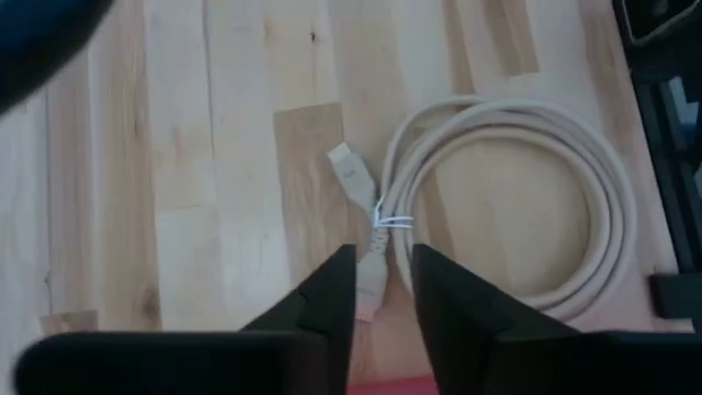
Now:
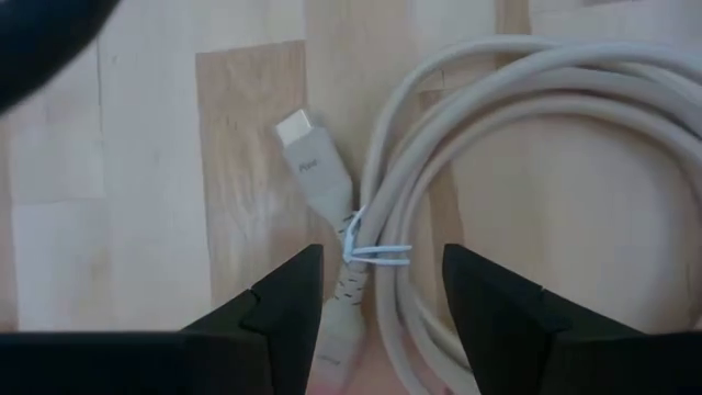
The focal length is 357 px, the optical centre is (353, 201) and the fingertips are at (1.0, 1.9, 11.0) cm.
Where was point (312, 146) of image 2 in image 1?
[350, 163]
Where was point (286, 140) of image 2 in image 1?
[334, 161]
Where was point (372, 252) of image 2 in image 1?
[390, 221]
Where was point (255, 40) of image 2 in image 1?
[308, 102]
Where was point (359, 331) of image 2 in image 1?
[385, 272]
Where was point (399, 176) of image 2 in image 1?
[404, 176]
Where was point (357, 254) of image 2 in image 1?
[381, 222]
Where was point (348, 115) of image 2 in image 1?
[370, 145]
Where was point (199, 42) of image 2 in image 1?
[274, 105]
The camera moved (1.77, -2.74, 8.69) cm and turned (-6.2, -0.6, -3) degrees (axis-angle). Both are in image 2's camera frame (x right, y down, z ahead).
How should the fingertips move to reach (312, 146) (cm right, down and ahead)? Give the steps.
Match in image 1: (350, 163)
Lens distortion: small
Without the rotation = (350, 163) rotated by (6.2, 0.6, 3) degrees = (357, 123)
Shift in x = 357 - 312 = 45 px
Pixels from centre = 357 - 353 = 4 px
Depth = (focal length · move right - pixels from centre · move ahead) / shift = (357 · 1.77 - 4 · 8.69) / 45 = (631.89 - 34.76) / 45 = 597.13 / 45 = 13.3 cm
Right of the camera = (x - centre x) · depth / focal length = (312 - 353) · 13.3 / 357 = -1.5 cm
Down from the camera = (y - centre y) · depth / focal length = (146 - 201) · 13.3 / 357 = -2.0 cm
From the fingertips = (right, down, depth) - fingertips = (-1.5, -2.0, 13.3) - (1.0, 1.9, 11.0) = (-2.5, -3.9, 2.3) cm
If I closed now, would that point be between the fingertips? no
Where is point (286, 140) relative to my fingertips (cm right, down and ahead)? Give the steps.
Match in image 1: (334, 161)
Lens distortion: small
Without the rotation = (334, 161) rotated by (6.2, 0.6, 3) degrees = (341, 120)
Shift in x = 341 - 286 = 55 px
Pixels from centre = 341 - 353 = -12 px
Depth = (focal length · move right - pixels from centre · move ahead) / shift = (357 · 1.77 - (-12) · 8.69) / 55 = (631.89 - (-104.28)) / 55 = 736.17 / 55 = 13.4 cm
Right of the camera = (x - centre x) · depth / focal length = (286 - 353) · 13.4 / 357 = -2.5 cm
Down from the camera = (y - centre y) · depth / focal length = (140 - 201) · 13.4 / 357 = -2.3 cm
From the fingertips = (right, down, depth) - fingertips = (-2.5, -2.3, 13.4) - (1.0, 1.9, 11.0) = (-3.5, -4.2, 2.4) cm
If I closed now, would that point be between the fingertips? no
